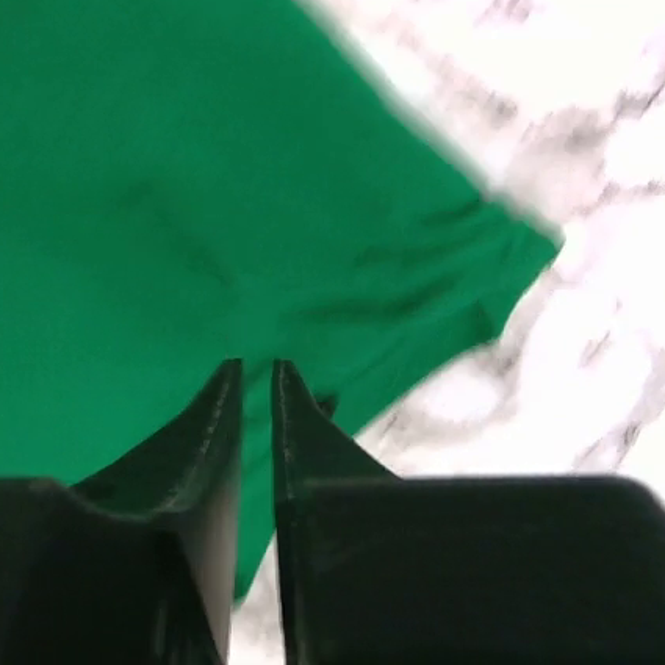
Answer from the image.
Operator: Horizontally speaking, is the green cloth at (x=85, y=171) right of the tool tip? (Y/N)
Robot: N.
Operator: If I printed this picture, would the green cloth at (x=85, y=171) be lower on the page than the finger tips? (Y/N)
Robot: N.
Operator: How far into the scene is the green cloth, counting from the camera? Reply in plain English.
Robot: The picture puts the green cloth at a depth of 158 mm.
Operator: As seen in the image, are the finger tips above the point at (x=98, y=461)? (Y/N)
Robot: Y.
